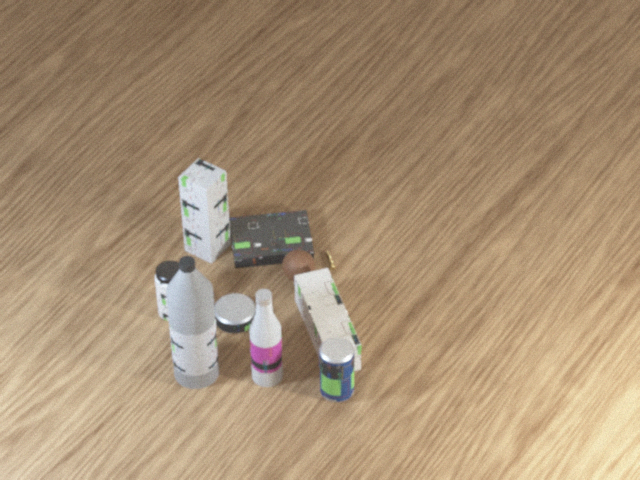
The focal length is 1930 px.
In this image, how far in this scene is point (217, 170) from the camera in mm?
3881

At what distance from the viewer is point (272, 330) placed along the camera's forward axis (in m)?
3.652

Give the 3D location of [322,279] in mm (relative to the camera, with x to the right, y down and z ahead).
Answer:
(5, 79, 3853)

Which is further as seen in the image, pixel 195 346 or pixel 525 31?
pixel 525 31

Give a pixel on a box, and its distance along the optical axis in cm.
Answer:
[269, 237], 400.4 cm

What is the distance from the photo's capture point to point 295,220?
4039 millimetres

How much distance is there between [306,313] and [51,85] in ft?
3.140

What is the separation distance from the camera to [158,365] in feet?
12.454

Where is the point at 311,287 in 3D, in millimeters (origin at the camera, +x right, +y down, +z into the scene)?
(-17, 95, 3838)

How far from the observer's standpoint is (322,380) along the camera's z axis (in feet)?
12.130

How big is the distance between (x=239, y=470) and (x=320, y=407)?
21.4cm

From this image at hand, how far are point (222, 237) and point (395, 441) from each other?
24.19 inches

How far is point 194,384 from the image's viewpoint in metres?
3.742

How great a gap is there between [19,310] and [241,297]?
1.484 ft

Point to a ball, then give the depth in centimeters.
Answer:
(297, 264), 390.4 centimeters

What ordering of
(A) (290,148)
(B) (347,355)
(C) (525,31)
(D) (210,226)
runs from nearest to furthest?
(B) (347,355), (D) (210,226), (A) (290,148), (C) (525,31)

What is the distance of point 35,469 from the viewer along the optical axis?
3.617m

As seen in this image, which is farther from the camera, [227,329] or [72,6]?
[72,6]

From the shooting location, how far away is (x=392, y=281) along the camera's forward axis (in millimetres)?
3950
